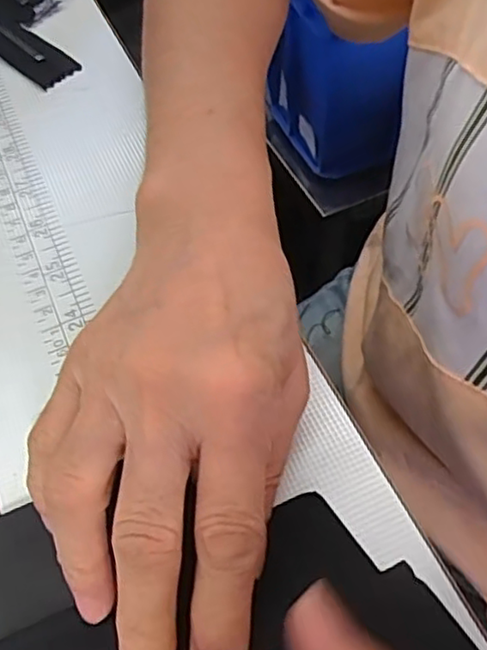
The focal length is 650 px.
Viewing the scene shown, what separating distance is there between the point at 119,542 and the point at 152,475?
0.02 m

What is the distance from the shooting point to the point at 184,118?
23.9 cm

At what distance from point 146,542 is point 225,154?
13.6cm

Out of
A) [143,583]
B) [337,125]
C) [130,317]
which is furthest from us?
[337,125]

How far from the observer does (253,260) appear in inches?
8.15

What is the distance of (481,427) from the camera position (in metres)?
0.27

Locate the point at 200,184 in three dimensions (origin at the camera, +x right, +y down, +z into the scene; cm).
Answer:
(-1.5, -5.0, 22.6)

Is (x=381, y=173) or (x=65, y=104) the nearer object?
(x=65, y=104)

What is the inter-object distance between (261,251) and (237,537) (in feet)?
0.29

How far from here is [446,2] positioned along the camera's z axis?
0.835ft

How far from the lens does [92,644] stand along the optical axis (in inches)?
7.52

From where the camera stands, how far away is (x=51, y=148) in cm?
29.6

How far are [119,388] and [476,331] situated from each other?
0.14 meters

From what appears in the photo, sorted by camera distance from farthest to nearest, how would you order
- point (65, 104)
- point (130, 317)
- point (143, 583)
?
point (65, 104), point (130, 317), point (143, 583)

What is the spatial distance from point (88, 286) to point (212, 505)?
0.12 metres

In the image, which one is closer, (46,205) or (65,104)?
(46,205)

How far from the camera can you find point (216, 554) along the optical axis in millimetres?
175

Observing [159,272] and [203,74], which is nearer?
[159,272]

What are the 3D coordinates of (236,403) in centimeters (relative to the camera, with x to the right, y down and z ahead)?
(-0.2, 2.0, 17.1)

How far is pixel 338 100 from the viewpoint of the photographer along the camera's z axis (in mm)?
536

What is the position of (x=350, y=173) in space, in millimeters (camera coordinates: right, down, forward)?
(102, -145, 616)

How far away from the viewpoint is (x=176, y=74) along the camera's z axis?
9.78 inches

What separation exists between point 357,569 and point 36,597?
97mm
